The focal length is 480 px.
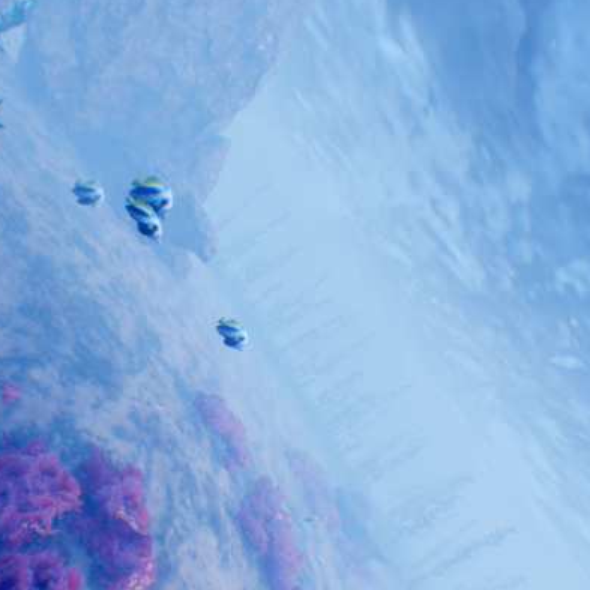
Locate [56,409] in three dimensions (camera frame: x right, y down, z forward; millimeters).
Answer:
(-4500, 2153, 8398)

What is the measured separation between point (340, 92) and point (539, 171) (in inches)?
612

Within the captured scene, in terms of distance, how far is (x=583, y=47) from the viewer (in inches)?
480

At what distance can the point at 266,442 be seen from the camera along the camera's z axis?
801 inches

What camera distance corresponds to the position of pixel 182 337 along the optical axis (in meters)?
18.1

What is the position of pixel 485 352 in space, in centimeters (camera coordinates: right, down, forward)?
(1198, 388, 3202)

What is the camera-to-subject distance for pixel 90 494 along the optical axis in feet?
24.6

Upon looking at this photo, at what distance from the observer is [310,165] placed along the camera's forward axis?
1951 inches

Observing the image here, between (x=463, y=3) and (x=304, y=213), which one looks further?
(x=304, y=213)

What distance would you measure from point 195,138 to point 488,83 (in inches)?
522

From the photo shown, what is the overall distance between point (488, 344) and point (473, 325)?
1467mm

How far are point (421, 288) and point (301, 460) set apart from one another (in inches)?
752

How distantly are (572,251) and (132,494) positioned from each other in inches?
616

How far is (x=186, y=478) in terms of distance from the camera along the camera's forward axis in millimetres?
10663

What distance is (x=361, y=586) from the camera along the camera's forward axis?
20252mm

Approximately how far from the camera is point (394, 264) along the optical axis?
4127cm

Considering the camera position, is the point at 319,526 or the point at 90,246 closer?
the point at 90,246

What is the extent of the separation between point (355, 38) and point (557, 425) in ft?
73.7

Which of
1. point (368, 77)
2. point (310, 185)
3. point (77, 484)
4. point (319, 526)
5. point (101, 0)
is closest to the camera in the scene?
point (77, 484)

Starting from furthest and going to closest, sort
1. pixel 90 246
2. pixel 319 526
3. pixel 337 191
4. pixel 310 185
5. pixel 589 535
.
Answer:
1. pixel 310 185
2. pixel 337 191
3. pixel 589 535
4. pixel 319 526
5. pixel 90 246

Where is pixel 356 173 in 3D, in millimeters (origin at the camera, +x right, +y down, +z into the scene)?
(4037, -8216, 35494)

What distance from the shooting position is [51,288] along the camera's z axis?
10907 mm

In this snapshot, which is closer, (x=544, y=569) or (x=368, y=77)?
(x=368, y=77)
